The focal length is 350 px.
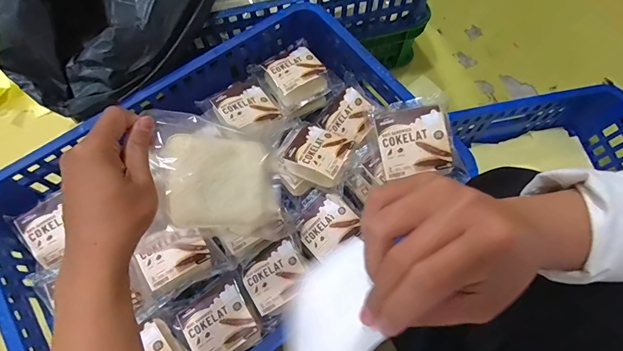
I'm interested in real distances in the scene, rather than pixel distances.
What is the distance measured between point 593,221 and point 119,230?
0.333 m

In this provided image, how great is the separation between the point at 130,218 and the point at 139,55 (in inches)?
13.97

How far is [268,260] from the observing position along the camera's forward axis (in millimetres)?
521

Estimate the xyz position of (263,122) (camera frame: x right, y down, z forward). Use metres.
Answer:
(-0.077, -0.085, 0.559)

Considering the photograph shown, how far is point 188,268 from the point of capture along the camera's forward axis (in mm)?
490

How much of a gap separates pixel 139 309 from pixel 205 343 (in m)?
0.104

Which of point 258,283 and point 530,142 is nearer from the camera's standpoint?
point 258,283

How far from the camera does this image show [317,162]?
0.533 m

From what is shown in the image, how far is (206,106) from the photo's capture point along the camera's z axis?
1.941 ft

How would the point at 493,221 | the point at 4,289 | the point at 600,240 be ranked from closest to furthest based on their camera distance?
the point at 493,221 → the point at 600,240 → the point at 4,289

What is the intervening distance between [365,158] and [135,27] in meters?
0.381

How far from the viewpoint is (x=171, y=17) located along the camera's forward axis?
20.94 inches

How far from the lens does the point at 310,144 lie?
1.829 ft

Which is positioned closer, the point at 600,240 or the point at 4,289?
the point at 600,240

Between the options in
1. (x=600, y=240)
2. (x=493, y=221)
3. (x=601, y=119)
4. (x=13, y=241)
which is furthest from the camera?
(x=601, y=119)

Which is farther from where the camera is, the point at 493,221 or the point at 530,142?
the point at 530,142

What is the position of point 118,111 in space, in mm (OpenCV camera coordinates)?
(-155, -52, 278)

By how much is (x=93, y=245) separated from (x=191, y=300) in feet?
1.046

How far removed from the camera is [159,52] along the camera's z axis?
21.40 inches

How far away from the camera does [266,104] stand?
582 mm

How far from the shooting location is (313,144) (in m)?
0.557

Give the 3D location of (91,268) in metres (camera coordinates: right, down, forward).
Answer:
(-0.151, 0.064, 0.239)

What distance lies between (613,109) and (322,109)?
1.804 ft
